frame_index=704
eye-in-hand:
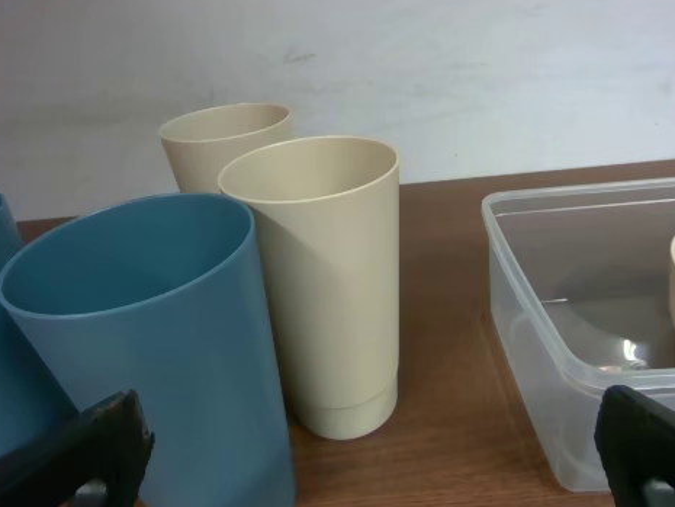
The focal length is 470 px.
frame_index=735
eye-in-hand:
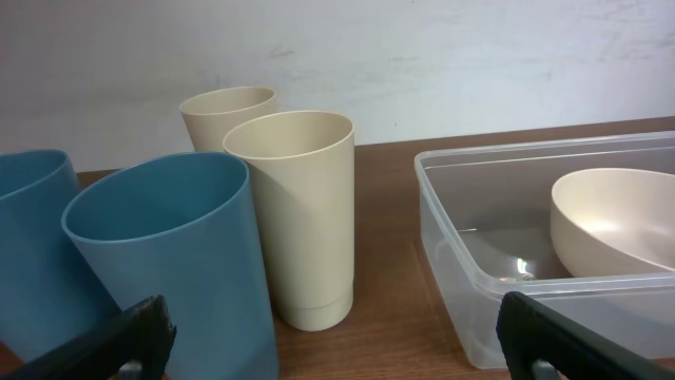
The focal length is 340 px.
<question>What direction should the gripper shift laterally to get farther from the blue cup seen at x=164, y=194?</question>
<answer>right</answer>
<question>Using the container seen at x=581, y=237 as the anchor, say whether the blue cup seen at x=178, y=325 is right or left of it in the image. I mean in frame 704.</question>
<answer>left</answer>
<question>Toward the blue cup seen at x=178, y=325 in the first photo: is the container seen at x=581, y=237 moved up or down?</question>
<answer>down</answer>
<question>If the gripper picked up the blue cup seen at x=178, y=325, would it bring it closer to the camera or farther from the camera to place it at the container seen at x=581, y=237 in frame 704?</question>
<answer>farther</answer>
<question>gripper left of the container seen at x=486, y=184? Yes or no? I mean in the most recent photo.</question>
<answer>yes</answer>
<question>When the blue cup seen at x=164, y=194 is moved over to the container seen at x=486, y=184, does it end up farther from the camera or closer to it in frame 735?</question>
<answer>farther</answer>
